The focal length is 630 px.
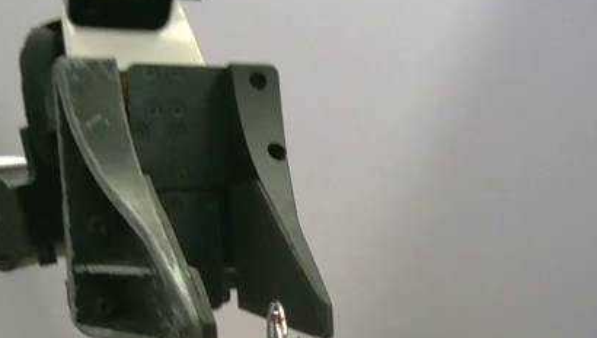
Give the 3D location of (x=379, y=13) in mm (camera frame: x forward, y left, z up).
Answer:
(769, -96, 183)

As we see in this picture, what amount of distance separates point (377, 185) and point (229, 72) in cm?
56.4

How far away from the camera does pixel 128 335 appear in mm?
216

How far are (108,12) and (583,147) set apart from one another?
2.524 feet

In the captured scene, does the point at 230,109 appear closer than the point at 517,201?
Yes

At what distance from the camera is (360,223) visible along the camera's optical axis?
0.806 m

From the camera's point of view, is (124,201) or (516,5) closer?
(124,201)

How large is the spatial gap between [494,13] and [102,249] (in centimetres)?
69.4

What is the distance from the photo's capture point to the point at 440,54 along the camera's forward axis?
0.797 metres

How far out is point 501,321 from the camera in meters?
0.885

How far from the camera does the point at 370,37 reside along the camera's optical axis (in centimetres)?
77.1

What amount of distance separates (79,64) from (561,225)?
801 mm

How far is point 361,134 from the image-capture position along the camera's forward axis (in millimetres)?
788

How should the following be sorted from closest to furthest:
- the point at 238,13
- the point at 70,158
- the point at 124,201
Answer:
1. the point at 124,201
2. the point at 70,158
3. the point at 238,13

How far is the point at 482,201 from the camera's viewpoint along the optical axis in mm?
846

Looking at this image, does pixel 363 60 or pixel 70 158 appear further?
pixel 363 60

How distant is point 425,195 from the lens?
82.3 centimetres

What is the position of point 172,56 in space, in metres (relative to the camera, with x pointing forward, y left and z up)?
(0.270, 0.053, 0.047)

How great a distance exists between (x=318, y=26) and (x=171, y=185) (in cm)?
53.5

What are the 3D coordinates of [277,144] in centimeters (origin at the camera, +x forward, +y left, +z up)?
(24.9, 0.8, 0.9)

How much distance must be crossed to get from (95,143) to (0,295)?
22.98 inches

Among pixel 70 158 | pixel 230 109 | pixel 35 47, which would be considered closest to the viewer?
pixel 70 158

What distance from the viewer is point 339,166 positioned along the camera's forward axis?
788 millimetres
